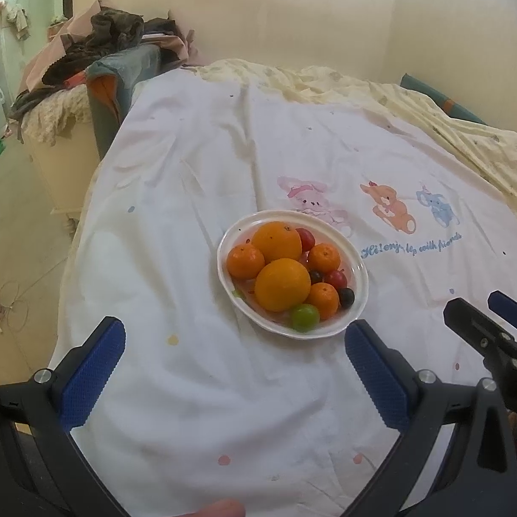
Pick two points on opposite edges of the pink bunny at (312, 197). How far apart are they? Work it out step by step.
Actual span ≈ 13.7 cm
Edges: (277, 181), (348, 215)
Span in the image = sqrt((348 - 277)^2 + (215 - 181)^2) = 79 px
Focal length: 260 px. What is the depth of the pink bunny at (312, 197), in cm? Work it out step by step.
Distance from the camera = focal length * actual span / span in the image = 260 * 13.7 / 79 = 45.1 cm
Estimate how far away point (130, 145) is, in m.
0.416
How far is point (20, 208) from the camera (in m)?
1.039
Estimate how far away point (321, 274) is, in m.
0.320
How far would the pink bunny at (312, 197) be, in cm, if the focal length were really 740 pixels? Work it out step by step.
Distance from the camera = focal length * actual span / span in the image = 740 * 13.7 / 79 = 128.3 cm
